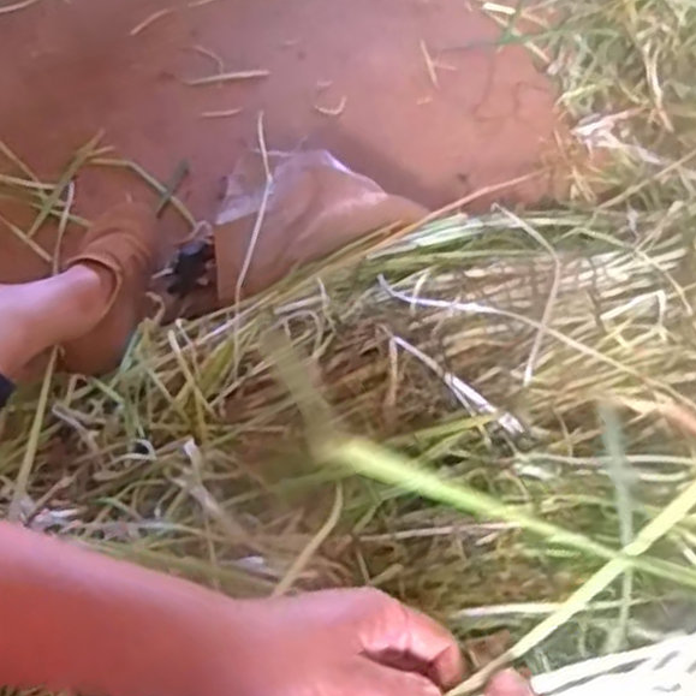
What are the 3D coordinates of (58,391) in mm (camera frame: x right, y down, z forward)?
(-323, 46, 914)

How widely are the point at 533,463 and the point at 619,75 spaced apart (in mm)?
637

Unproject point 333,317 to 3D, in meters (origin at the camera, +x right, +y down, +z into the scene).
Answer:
(-0.018, -0.035, 0.871)

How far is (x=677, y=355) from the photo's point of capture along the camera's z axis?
3.145 ft

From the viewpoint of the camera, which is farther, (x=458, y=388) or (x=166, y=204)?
(x=166, y=204)

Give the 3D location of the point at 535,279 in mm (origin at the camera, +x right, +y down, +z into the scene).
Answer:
(192, -79, 933)

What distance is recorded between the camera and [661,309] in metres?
0.949

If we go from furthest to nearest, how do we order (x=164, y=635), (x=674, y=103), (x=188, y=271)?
(x=674, y=103)
(x=188, y=271)
(x=164, y=635)

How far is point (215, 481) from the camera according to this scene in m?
0.831

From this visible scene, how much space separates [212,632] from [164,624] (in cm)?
2.3

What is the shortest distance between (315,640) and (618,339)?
0.608 m

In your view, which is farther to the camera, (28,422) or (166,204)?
(166,204)

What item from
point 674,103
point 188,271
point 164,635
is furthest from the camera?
point 674,103

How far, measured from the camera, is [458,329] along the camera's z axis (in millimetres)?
892

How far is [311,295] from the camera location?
916 mm

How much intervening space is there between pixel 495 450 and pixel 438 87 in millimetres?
599

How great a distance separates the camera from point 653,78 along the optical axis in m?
1.200

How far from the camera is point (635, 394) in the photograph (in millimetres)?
937

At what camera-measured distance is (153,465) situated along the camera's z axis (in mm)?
823

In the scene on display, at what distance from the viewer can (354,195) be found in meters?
0.963

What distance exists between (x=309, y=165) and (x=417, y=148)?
24.4cm

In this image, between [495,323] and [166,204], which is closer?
[495,323]

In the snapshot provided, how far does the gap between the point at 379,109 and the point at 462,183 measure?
0.163 metres
